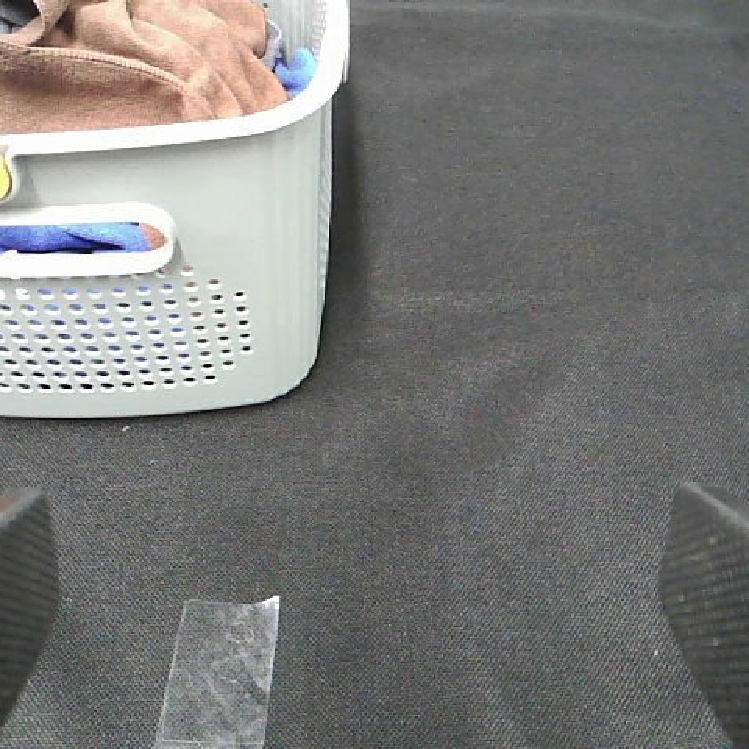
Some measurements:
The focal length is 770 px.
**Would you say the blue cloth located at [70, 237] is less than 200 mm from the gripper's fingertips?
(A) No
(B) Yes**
A

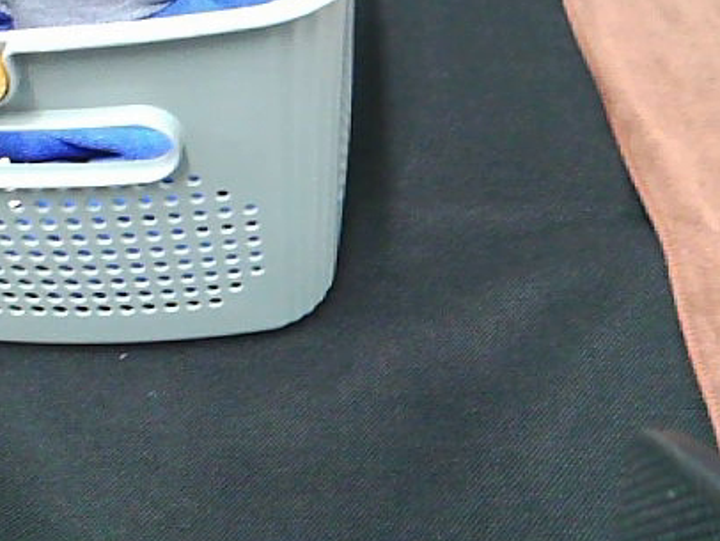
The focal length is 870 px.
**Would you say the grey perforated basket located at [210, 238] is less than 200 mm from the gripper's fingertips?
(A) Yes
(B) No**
B

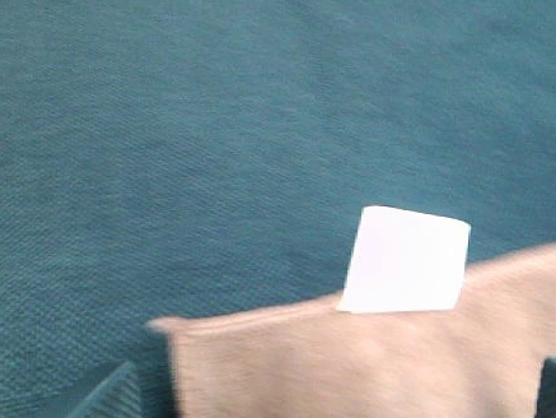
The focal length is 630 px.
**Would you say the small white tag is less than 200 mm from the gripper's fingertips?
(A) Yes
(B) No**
A

